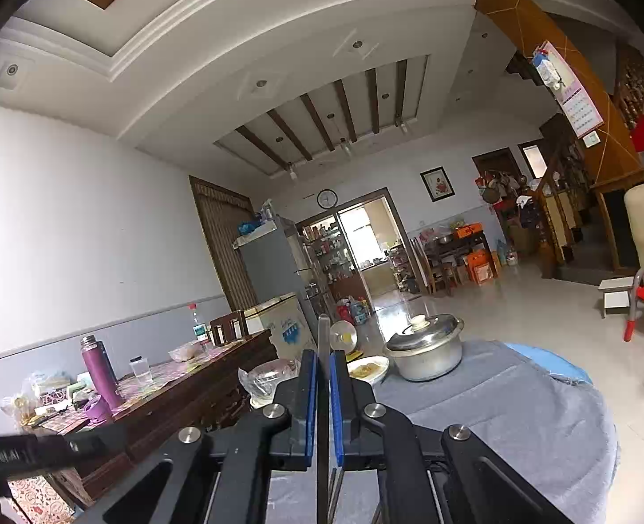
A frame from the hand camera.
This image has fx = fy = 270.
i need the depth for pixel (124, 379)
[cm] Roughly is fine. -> I'd say 105 cm.
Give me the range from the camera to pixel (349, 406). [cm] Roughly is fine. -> 8 cm from the camera.
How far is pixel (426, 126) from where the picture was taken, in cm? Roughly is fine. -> The camera is 411 cm from pixel (426, 126).
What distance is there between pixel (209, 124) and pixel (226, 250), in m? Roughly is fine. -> About 1.47 m apart.
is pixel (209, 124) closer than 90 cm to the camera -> No.
